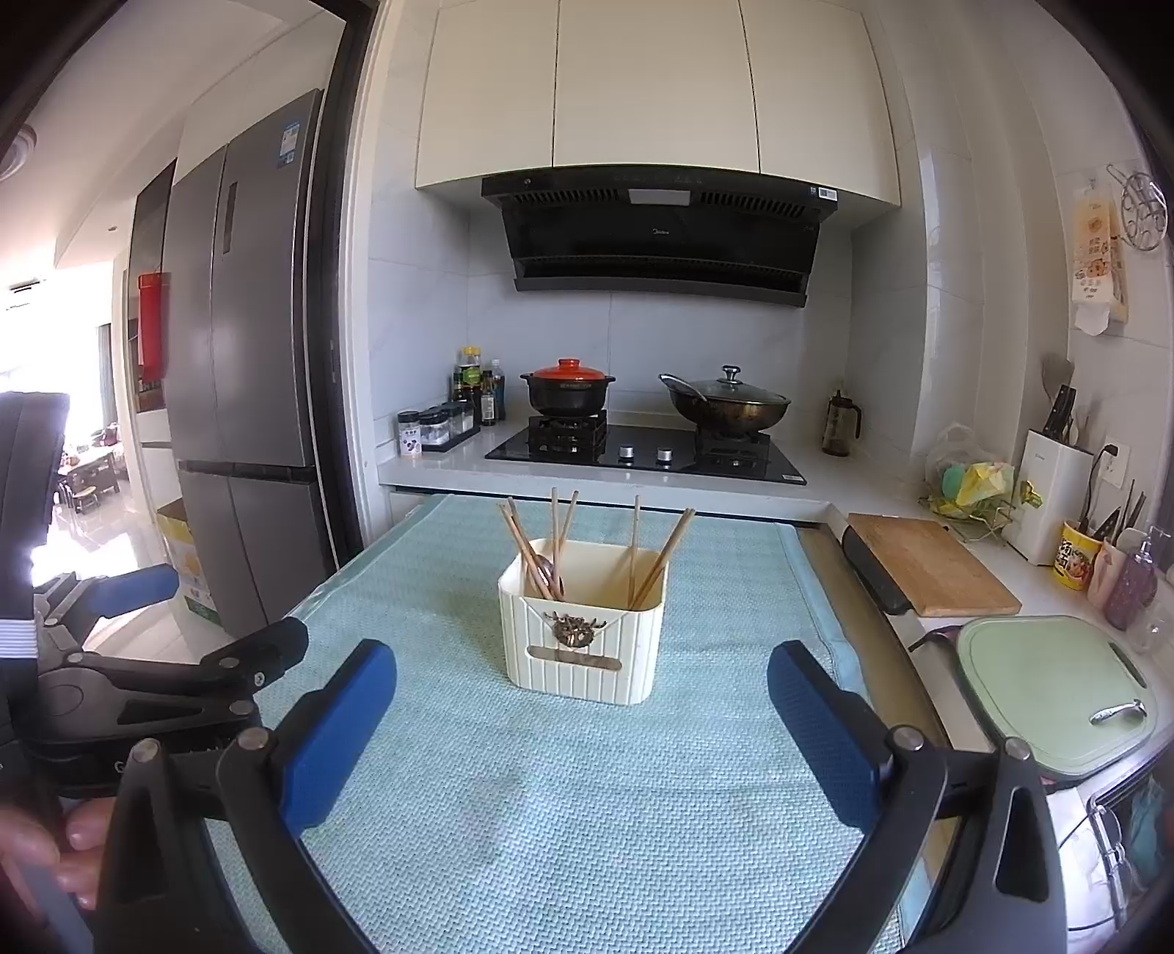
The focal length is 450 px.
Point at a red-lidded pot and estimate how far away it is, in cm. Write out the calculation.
Location: (567, 384)
Edge pixels: (528, 388), (607, 388)
Size in the image = 607 - 528 = 79 px
True size ≈ 20.3 cm
Depth = focal length × true size / size in the image = 450 × 20.3 / 79 = 115.6 cm
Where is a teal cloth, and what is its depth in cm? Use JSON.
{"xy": [588, 793], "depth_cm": 34.0}
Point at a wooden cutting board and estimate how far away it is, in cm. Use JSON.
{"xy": [929, 563], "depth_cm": 53.8}
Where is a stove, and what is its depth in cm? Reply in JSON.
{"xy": [646, 453], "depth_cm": 110.6}
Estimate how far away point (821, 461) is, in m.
1.11
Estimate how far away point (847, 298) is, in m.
1.14
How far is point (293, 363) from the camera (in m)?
0.89
